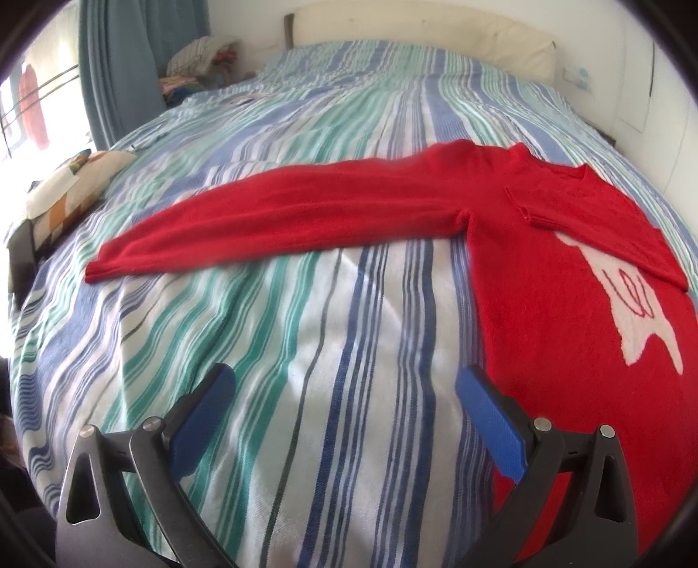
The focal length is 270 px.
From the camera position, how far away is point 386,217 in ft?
0.596

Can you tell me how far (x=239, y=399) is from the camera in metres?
0.108

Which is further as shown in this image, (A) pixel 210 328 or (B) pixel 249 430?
(A) pixel 210 328

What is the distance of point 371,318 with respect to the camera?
0.447 feet

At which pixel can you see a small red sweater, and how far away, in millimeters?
[545, 244], 168 millimeters

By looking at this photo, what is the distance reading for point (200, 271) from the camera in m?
0.163

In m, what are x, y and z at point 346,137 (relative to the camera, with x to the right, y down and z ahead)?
(0.002, -0.190, 0.298)

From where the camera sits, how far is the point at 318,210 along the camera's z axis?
186mm

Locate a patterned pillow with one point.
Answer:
(73,187)

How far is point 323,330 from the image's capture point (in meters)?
0.132

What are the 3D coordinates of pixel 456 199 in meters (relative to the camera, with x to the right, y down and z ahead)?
(0.093, -0.076, 0.203)

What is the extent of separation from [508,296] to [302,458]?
0.457ft

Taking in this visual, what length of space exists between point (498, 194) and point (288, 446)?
252mm

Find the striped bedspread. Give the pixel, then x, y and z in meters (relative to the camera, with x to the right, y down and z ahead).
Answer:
[305, 349], at (-0.019, 0.028, 0.126)

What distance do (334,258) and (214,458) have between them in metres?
0.128

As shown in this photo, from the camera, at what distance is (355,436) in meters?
0.099

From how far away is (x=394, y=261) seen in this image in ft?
0.530

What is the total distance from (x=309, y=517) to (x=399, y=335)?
9.3 centimetres

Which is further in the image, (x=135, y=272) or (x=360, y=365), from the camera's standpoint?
(x=135, y=272)

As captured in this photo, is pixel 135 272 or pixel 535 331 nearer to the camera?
pixel 535 331
